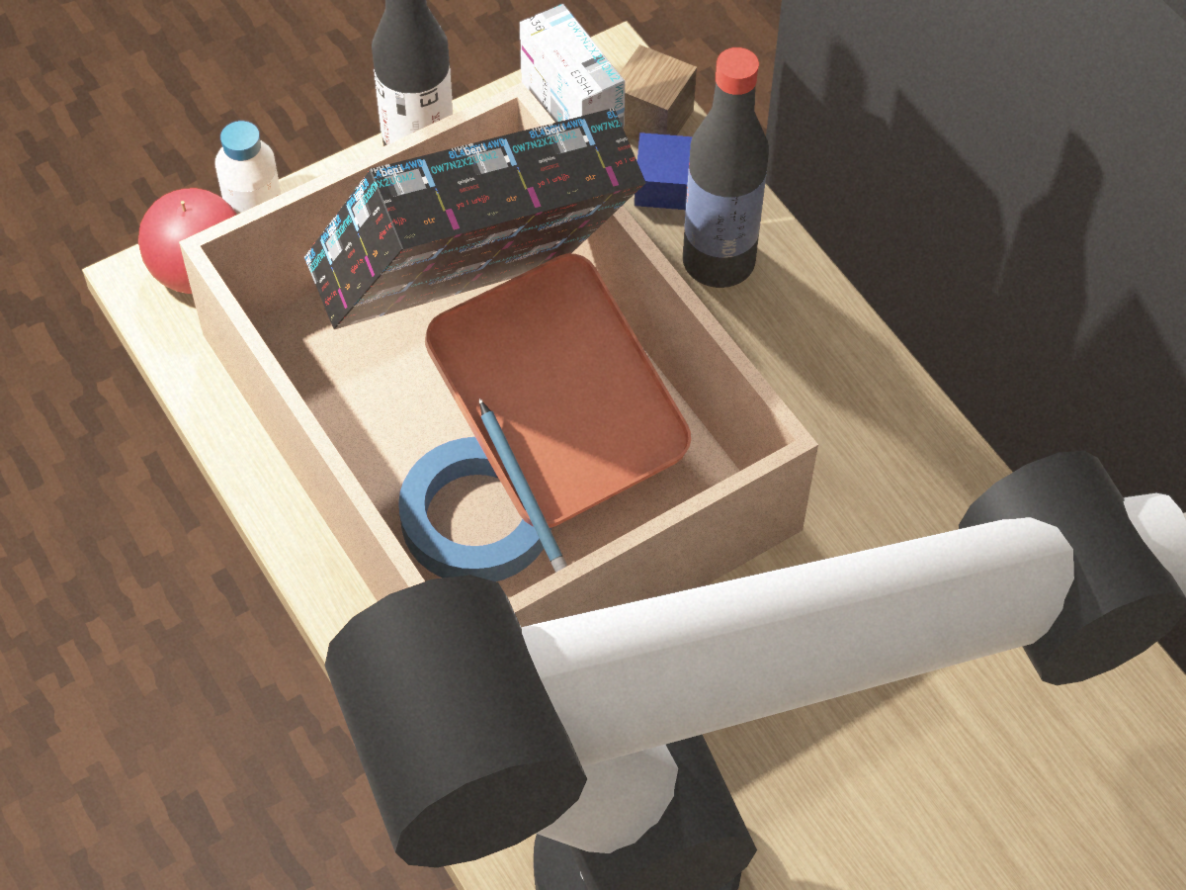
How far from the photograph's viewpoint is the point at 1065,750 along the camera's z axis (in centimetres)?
148.5

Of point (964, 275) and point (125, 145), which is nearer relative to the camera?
point (964, 275)

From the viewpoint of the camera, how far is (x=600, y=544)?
1.57 metres

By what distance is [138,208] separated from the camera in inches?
114.27

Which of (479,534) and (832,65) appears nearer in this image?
(479,534)

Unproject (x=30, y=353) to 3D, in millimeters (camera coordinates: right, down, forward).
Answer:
(-742, -121, 2770)

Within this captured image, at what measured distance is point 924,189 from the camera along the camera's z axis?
6.268 ft

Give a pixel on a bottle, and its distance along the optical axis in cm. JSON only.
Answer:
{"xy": [246, 167], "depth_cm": 165.9}

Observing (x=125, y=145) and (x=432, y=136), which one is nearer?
(x=432, y=136)

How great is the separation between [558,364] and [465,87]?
5.041ft

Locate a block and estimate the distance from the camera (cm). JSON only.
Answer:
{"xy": [656, 93], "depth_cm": 174.0}

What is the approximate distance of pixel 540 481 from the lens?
60.58 inches

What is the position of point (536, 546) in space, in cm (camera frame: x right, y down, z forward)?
(-4.2, 7.5, 154.6)

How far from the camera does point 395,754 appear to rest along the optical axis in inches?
42.35

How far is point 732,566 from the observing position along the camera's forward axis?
61.23 inches

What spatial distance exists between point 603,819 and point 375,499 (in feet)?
1.46

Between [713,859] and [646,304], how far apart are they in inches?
19.10

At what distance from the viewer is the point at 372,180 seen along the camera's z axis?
4.561 feet

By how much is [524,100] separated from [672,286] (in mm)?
213
